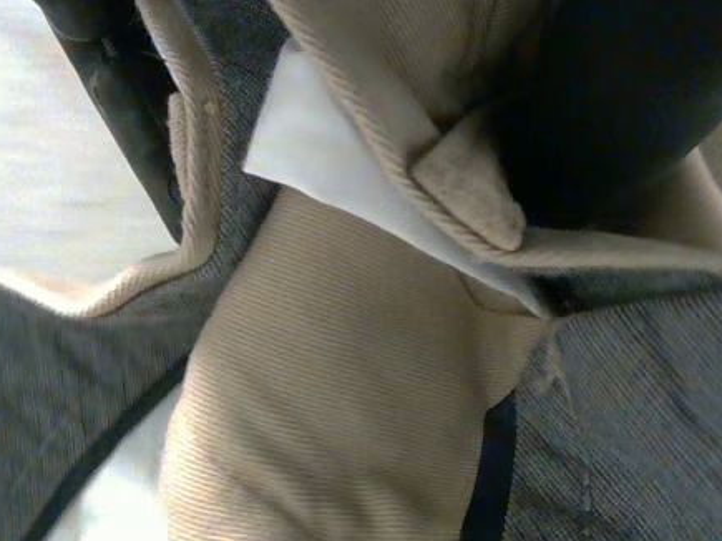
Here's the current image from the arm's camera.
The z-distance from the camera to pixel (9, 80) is 58.6 cm.
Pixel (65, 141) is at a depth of 58.4 cm.
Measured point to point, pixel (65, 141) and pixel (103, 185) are 5.3 cm apart.
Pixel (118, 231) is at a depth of 57.5 cm.
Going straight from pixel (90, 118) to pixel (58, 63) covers 6.3 cm.
